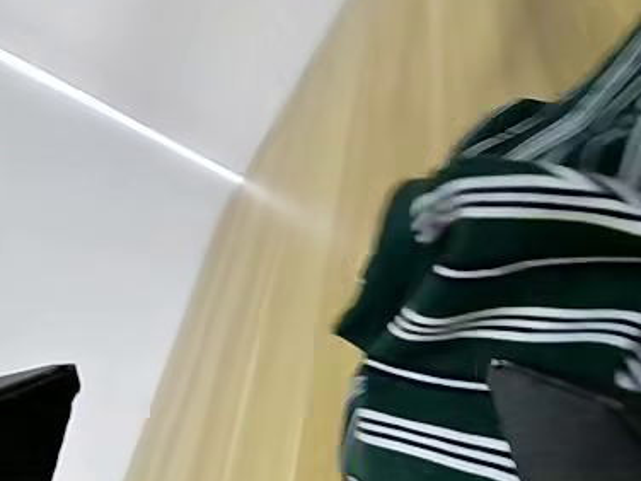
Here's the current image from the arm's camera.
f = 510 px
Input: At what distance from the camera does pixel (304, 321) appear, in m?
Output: ~0.415 metres
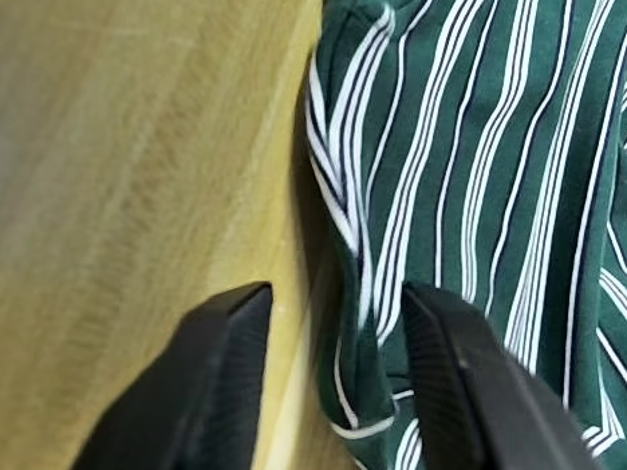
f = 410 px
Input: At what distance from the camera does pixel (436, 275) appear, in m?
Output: ~0.149 metres
